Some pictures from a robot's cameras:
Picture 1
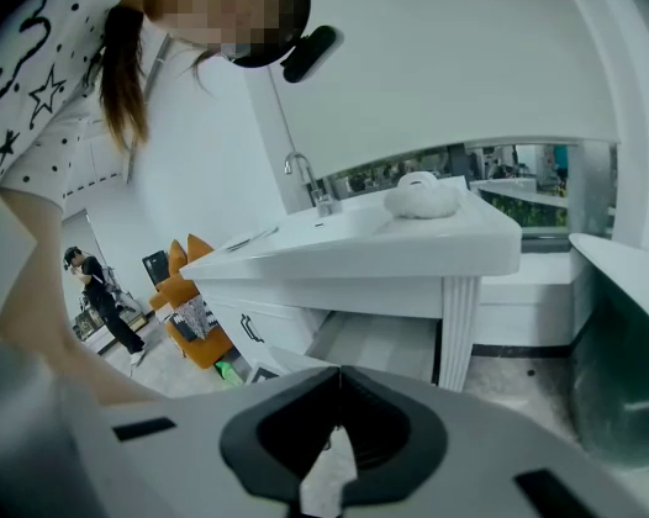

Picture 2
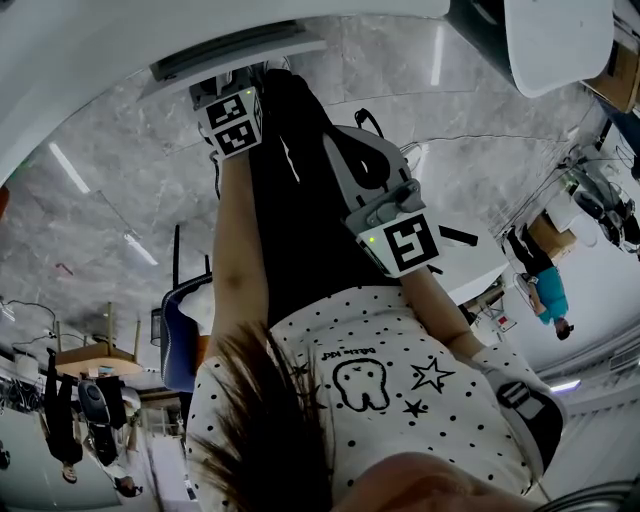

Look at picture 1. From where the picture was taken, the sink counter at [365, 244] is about 8.2 inches away.
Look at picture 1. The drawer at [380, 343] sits 15.2 inches from the camera.
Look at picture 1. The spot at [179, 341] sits 36.0 inches from the camera.
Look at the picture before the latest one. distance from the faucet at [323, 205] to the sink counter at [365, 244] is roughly 21.5 inches
